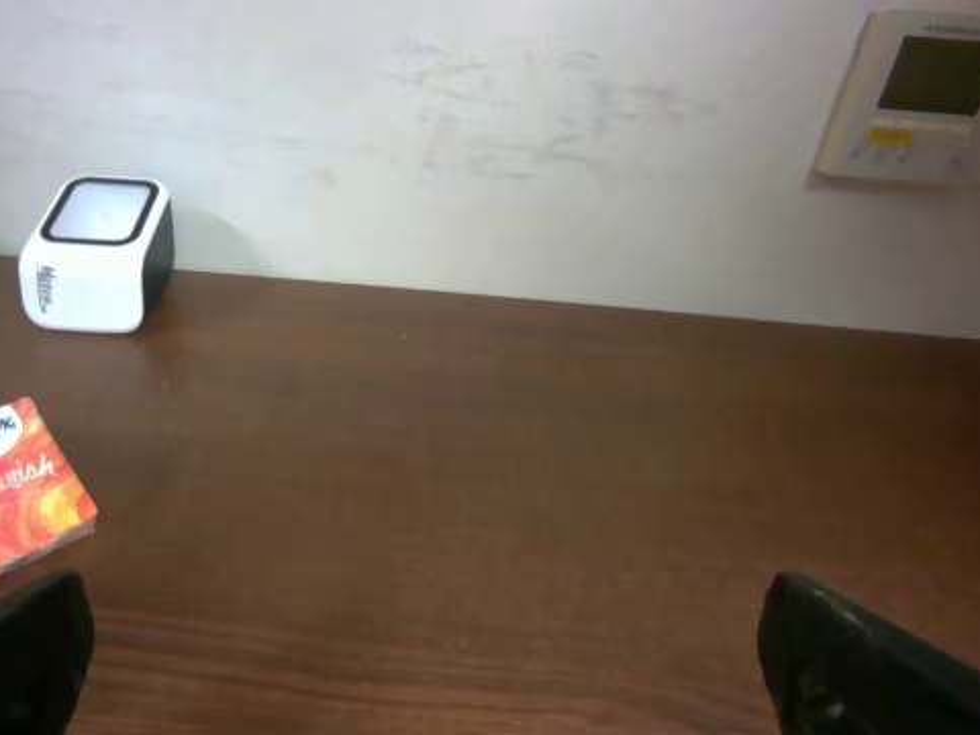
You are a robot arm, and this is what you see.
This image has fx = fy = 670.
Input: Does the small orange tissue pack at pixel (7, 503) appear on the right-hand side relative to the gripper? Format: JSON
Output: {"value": false}
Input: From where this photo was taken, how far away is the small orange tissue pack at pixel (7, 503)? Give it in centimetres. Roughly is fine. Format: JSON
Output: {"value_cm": 30}
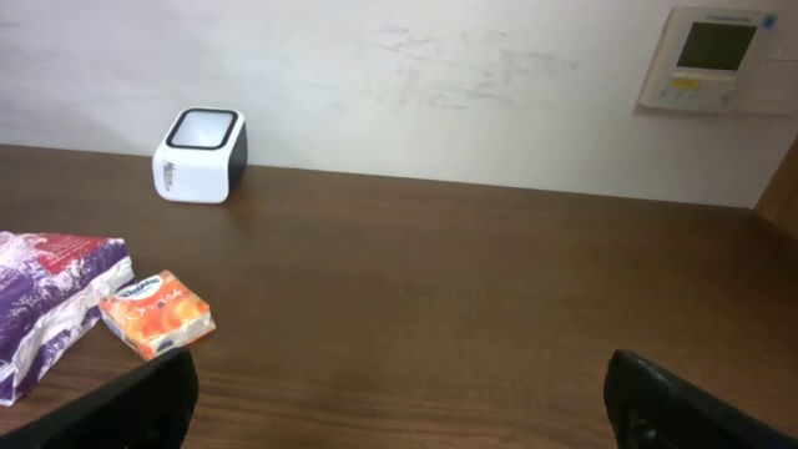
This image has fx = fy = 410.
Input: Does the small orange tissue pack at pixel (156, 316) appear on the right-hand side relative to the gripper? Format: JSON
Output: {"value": false}
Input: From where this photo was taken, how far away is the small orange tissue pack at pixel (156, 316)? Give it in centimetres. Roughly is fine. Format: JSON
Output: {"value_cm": 30}
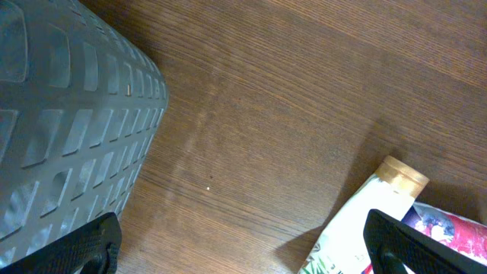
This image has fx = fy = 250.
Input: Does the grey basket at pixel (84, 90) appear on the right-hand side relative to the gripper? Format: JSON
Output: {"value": false}
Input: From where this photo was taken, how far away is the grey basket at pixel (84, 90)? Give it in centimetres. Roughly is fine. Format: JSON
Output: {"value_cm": 12}
